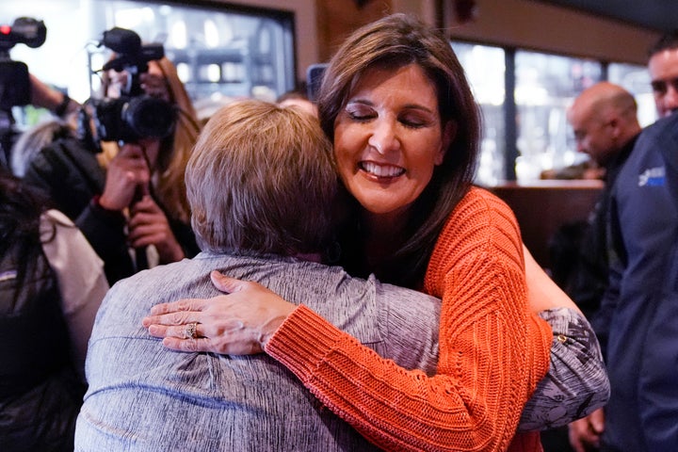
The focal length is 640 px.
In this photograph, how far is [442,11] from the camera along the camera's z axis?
437 cm

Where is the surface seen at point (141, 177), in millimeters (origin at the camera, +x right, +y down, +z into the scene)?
(-558, -137, 1812)

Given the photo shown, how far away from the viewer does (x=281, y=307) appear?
0.93 metres

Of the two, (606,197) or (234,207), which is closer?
(234,207)

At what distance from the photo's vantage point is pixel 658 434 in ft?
5.21

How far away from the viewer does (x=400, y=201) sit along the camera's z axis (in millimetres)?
1187

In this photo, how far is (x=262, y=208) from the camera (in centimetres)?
99

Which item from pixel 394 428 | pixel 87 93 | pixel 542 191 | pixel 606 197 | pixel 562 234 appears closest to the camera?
pixel 394 428

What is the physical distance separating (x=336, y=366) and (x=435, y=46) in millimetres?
621

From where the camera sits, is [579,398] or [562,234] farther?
[562,234]

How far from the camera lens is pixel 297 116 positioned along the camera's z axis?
3.56ft

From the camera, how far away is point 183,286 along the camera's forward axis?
1000 mm

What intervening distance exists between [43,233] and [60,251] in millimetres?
53

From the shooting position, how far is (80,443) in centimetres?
101

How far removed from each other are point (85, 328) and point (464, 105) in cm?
94

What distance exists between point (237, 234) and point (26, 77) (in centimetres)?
92

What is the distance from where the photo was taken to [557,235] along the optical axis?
3107 millimetres

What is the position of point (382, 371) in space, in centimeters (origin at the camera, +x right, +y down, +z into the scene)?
(6, 20, 89)

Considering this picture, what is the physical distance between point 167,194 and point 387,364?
134cm

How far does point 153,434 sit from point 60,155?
1.36m

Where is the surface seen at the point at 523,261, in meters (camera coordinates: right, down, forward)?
(0.32, 0.06, 1.12)

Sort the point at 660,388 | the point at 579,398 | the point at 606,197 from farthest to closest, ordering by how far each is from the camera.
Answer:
1. the point at 606,197
2. the point at 660,388
3. the point at 579,398
